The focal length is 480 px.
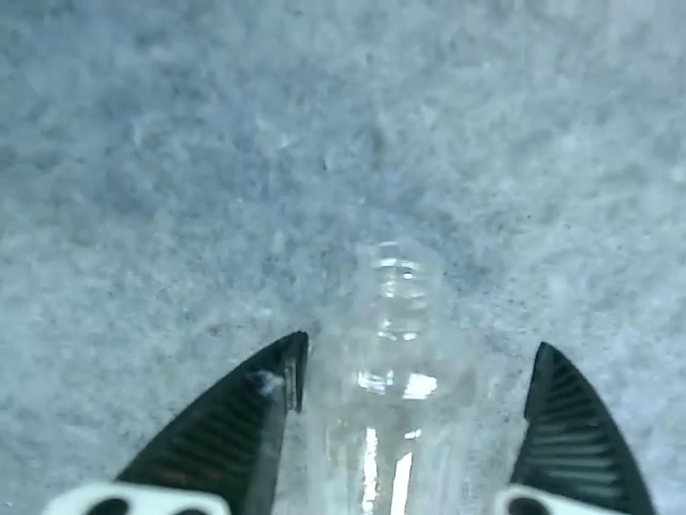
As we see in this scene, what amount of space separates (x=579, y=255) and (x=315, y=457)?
0.311ft

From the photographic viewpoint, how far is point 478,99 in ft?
0.363

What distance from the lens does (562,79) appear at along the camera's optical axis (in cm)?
10.8

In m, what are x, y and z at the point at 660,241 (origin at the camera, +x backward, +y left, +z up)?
(-0.122, -0.077, 0.004)

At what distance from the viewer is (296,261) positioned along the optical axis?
5.03 inches

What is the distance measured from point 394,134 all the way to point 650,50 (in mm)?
58

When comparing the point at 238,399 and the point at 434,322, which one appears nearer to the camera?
the point at 238,399

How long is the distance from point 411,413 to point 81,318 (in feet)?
0.317

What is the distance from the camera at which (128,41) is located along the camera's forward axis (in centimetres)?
10.8

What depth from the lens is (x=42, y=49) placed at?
109 millimetres

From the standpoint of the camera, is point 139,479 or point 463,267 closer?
point 139,479

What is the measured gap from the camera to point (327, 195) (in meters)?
0.120

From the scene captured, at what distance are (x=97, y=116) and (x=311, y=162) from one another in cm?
5.2

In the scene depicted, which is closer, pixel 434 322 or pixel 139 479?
pixel 139 479

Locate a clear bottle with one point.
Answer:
(399,418)

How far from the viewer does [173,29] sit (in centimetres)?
10.7

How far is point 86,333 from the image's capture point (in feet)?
0.457

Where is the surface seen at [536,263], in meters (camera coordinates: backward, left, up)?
(-0.126, -0.047, -0.001)
